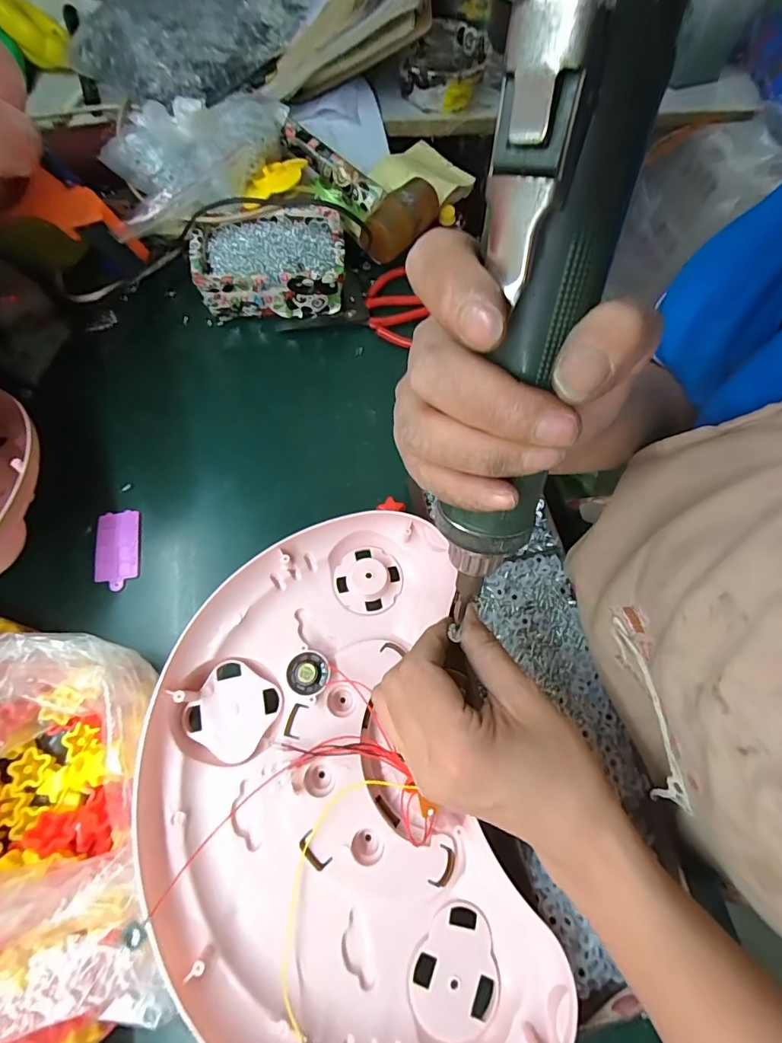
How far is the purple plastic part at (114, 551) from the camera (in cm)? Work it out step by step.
Edge pixels: (117, 512), (116, 592)
True size ~ 6.9 cm
Apparent size = sqrt((117 - 116)**2 + (592 - 512)**2) = 80 px
Focal length ~ 460 px
Distance = focal length * true size / apparent size = 460 * 6.9 / 80 = 39.7 cm
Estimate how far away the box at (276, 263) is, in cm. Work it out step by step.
Edge pixels: (188, 260), (345, 260)
True size ~ 16.4 cm
Apparent size = 345 - 188 = 157 px
Distance = focal length * true size / apparent size = 460 * 16.4 / 157 = 48.1 cm
